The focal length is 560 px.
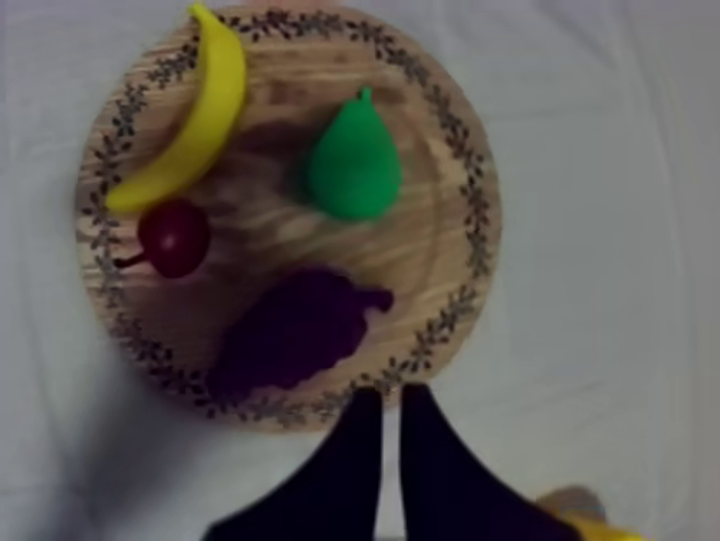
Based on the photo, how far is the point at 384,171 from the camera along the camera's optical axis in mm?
367

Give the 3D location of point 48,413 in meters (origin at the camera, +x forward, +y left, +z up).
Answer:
(0.347, 0.226, -0.101)

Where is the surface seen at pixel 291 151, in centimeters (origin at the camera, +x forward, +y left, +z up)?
(39.9, 5.1, 8.6)

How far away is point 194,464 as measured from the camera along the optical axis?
380 millimetres

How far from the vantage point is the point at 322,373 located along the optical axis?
1.300ft

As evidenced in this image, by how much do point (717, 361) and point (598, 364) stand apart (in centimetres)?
15.8

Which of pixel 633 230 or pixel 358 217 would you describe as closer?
pixel 358 217

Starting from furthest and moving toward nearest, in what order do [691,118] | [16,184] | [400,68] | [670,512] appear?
[670,512] → [691,118] → [400,68] → [16,184]

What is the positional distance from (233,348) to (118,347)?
8.9cm

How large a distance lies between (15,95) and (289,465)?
1.125ft

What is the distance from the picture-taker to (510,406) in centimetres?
45.0

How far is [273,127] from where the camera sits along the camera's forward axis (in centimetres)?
39.6

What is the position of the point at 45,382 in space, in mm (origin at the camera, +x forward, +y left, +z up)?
(347, 226, -78)

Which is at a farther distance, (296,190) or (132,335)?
(296,190)

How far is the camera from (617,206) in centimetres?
47.6

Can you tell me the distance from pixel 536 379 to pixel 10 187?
1.458ft

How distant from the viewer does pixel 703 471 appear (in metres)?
0.53

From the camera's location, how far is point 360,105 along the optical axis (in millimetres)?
379

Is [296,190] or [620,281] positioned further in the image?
[620,281]

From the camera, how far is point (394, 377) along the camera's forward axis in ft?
1.34

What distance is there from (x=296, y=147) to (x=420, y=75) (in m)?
0.11

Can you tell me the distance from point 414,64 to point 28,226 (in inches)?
12.33

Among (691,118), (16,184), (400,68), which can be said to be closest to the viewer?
(16,184)
